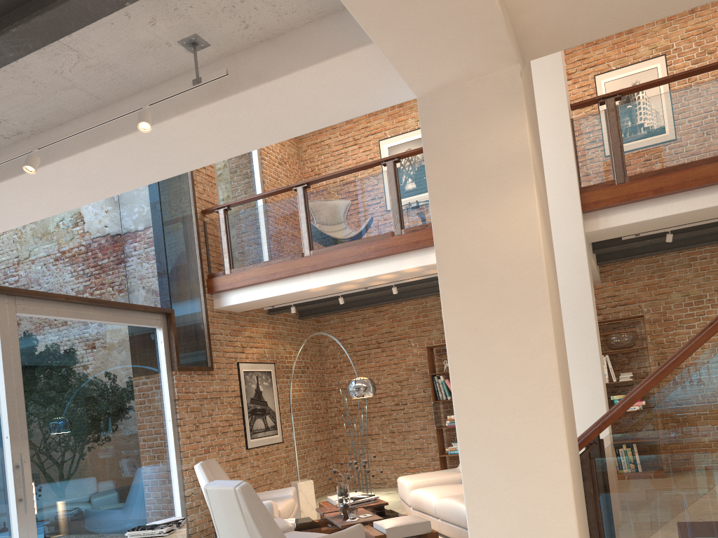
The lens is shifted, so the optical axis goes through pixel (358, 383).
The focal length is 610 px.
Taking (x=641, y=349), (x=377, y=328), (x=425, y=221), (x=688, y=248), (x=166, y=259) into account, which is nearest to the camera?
(x=425, y=221)

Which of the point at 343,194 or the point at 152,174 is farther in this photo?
the point at 343,194

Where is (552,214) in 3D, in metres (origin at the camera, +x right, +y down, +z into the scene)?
(1.90, -1.66, 6.02)

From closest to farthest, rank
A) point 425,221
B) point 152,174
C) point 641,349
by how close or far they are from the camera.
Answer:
point 152,174 → point 425,221 → point 641,349

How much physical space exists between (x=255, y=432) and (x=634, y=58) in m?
7.35

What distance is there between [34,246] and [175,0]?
15.6 feet

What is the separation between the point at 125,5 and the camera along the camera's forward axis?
6.92 ft

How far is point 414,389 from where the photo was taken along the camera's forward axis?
9835 mm

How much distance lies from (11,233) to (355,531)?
4.52 metres

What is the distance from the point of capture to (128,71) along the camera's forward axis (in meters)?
2.75

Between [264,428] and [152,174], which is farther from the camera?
[264,428]

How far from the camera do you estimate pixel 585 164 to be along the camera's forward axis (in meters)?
6.01

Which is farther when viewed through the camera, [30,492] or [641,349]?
[641,349]

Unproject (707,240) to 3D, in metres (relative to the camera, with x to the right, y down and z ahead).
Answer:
(4.30, -1.75, 7.54)

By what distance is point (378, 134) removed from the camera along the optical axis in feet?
32.9

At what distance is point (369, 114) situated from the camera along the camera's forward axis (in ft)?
33.1

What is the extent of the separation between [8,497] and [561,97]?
6.25 m

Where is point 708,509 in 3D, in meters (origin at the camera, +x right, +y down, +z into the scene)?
(1.53, 0.56, 2.68)

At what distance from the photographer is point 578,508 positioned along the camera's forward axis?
2.54 m

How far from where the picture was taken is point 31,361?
5.51 m

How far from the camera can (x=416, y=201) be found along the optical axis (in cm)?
672

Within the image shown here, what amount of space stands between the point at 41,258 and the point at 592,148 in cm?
566

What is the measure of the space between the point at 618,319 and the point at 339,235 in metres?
3.96
